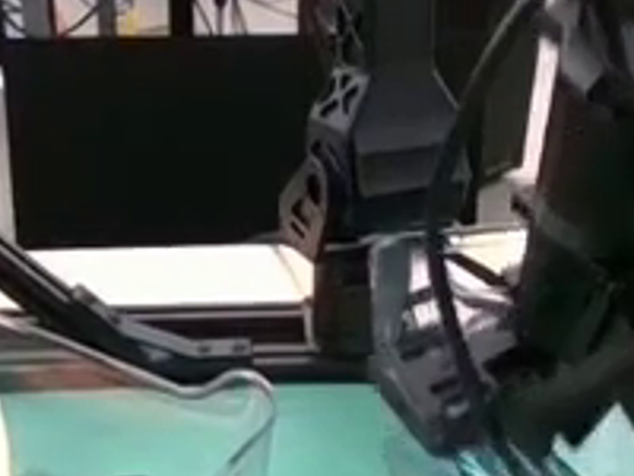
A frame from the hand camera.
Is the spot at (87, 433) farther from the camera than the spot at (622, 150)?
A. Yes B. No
A
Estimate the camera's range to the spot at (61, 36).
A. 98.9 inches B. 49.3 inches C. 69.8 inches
C
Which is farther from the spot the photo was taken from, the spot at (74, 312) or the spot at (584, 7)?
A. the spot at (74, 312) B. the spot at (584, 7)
A
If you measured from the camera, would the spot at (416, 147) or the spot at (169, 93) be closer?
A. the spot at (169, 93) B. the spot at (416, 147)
B
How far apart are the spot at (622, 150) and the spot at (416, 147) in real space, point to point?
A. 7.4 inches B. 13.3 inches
A
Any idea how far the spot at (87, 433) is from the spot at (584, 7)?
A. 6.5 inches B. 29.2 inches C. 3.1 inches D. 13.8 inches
D
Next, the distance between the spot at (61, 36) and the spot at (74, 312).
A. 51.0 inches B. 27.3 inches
A
